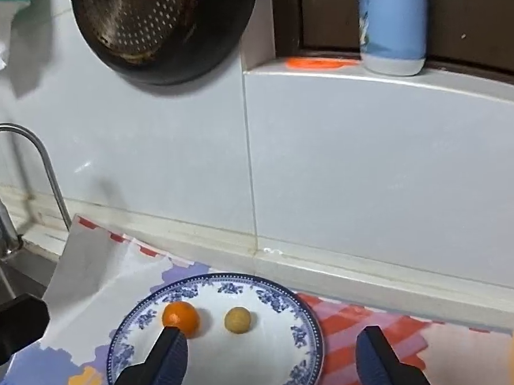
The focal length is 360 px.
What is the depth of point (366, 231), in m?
0.35
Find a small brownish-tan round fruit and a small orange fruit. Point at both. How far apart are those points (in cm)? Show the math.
Small brownish-tan round fruit: pixel (238, 317), depth ≈ 35.4 cm
Small orange fruit: pixel (178, 315), depth ≈ 34.4 cm
Offset across the image ≈ 6.1 cm
Depth offset = 35.4 - 34.4 = 1.0 cm
Total distance = sqrt(offset across the image^2 + depth offset^2) = sqrt(6.1^2 + 1.0^2) = 6.2 cm
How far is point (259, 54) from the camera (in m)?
0.31
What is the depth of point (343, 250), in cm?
37.0
